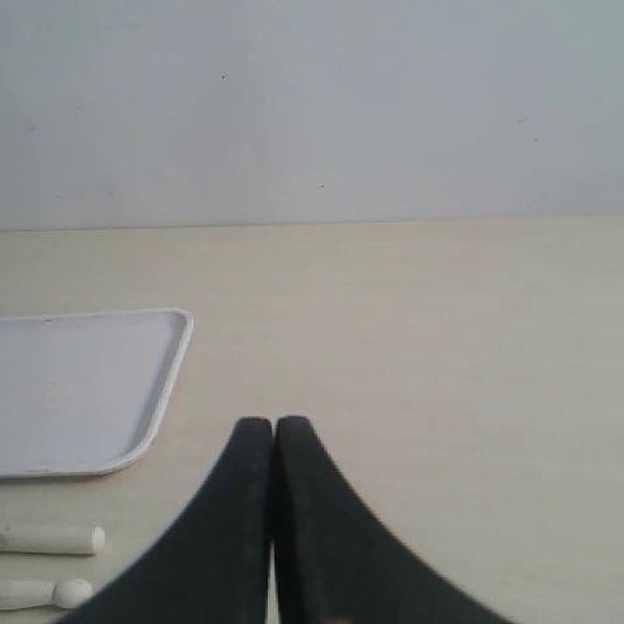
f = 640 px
> Q: lateral offset of the white tray at (38, 389) from the end effector's fingertips. Use cm.
Left: 17.2 centimeters
> Depth estimate for the white tray at (38, 389), please. Use cm.
~48.5 centimeters
